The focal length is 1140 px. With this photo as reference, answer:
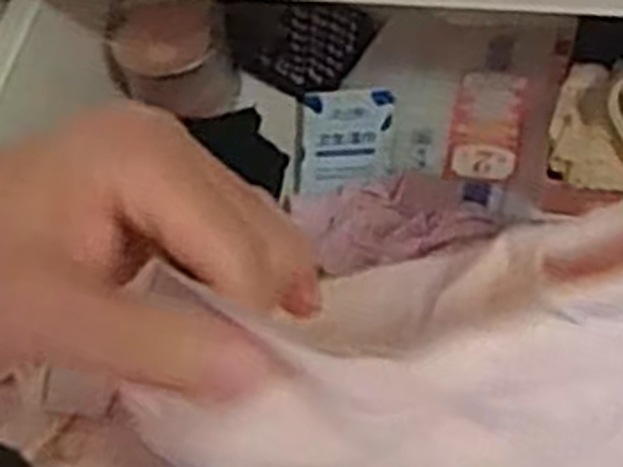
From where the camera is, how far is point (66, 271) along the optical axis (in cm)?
27.8

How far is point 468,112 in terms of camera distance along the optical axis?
30.95 inches

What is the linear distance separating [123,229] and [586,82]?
505mm

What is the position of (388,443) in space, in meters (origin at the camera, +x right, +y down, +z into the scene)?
(0.019, 0.051, 0.275)

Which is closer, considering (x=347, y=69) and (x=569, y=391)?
(x=569, y=391)

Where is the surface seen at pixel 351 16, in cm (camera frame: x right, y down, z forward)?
(2.9, -15.3, 81.2)

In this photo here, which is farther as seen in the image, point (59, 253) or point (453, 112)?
point (453, 112)

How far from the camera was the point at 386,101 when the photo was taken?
2.574ft

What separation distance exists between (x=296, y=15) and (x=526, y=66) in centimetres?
16.8

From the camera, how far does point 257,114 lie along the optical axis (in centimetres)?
79.5

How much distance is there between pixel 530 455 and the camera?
0.919 feet

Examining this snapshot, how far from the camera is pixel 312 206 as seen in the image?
0.700m

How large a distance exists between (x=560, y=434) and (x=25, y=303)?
0.133 metres

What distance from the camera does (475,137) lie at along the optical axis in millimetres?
776

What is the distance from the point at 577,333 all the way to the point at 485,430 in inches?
1.38

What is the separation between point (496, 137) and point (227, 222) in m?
0.517

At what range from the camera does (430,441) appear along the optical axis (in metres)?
0.274

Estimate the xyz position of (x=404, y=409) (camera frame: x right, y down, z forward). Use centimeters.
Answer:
(2.2, 4.2, 26.8)

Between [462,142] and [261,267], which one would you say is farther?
[462,142]

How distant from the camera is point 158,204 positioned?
0.281m

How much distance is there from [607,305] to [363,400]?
0.061 m
